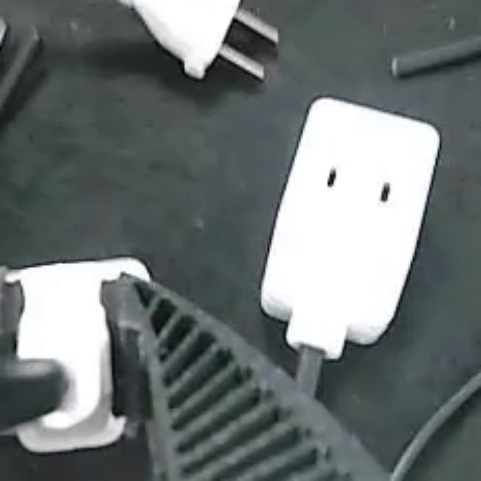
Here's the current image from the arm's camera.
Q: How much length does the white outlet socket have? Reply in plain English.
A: Tip to tip, the white outlet socket measures about 5.5 cm.
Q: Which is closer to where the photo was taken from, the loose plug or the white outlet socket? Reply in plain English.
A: Out of the loose plug and the white outlet socket, closest to the camera is the white outlet socket.
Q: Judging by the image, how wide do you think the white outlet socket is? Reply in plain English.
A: Side to side, the width of the white outlet socket is about 2.9 cm.
